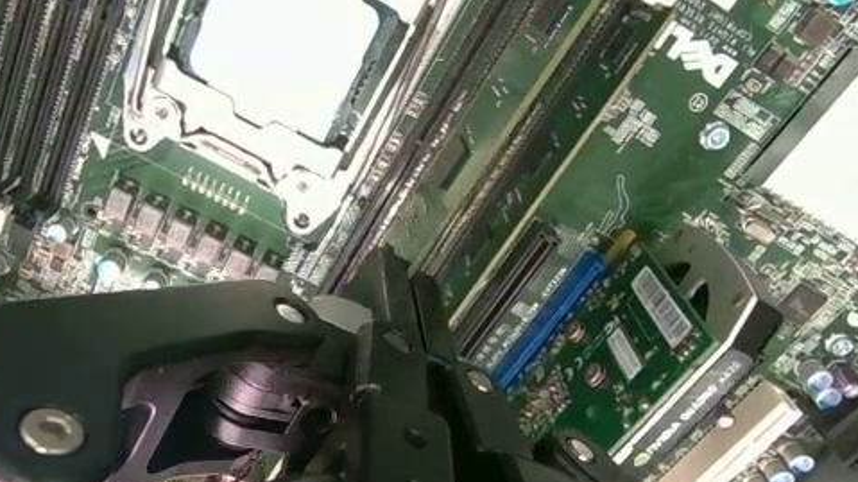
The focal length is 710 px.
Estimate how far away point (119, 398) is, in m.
0.08
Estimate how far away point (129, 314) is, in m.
0.10
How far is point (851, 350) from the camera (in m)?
0.23
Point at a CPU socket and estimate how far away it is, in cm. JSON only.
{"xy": [294, 27], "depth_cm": 19.1}
